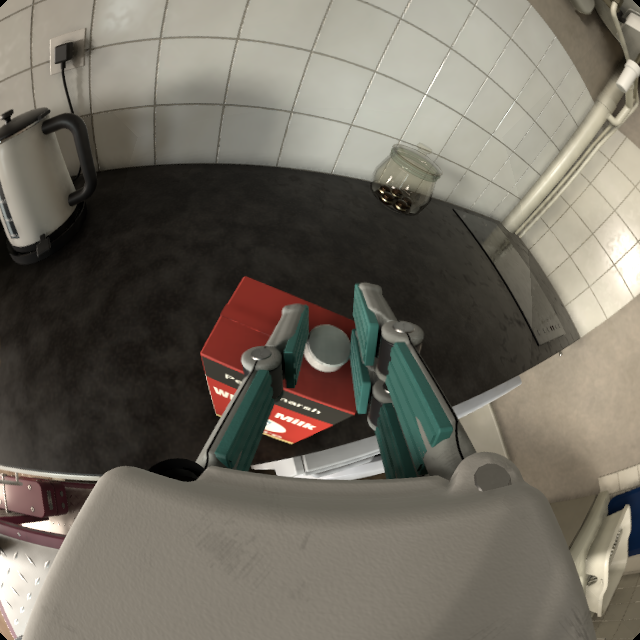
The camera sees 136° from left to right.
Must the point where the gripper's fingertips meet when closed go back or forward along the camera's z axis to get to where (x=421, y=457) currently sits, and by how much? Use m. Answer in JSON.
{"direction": "back", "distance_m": 0.074}

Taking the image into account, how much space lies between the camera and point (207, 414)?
0.263 metres

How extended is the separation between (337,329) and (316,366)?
2.5 centimetres

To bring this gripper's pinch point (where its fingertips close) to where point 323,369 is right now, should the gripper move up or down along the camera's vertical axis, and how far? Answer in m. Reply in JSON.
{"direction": "down", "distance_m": 0.019}

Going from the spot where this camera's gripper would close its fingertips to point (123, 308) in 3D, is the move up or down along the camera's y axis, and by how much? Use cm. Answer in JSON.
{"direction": "up", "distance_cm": 2.3}

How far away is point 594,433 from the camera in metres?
0.618

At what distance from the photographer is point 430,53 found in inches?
13.70

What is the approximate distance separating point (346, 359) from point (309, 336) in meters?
0.024

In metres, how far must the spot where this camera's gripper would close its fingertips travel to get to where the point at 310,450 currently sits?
0.202

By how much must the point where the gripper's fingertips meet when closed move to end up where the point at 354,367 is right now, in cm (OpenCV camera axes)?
(1.2, 1.5, -0.3)

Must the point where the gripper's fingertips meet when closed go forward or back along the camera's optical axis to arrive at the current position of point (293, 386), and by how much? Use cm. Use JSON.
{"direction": "back", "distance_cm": 2.3}

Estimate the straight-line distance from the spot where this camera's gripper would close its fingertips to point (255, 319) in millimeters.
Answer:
47

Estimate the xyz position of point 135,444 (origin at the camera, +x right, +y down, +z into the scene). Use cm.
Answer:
(-19.5, 13.1, 21.7)

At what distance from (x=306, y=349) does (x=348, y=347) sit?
2.4 centimetres

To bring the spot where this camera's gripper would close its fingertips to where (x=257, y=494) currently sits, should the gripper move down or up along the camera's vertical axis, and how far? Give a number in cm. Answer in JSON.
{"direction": "down", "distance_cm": 2.0}

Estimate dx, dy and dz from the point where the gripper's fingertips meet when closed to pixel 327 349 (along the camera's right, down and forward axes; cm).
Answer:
(-0.1, 0.8, 1.4)

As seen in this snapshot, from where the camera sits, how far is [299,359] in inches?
4.47

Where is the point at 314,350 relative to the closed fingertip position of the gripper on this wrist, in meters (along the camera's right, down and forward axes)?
(-0.008, 0.008, 0.012)

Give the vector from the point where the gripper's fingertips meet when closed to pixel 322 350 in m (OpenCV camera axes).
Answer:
(-0.004, 0.008, 0.013)

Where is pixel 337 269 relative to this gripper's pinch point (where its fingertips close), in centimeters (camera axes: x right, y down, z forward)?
(2.4, -9.1, 30.8)
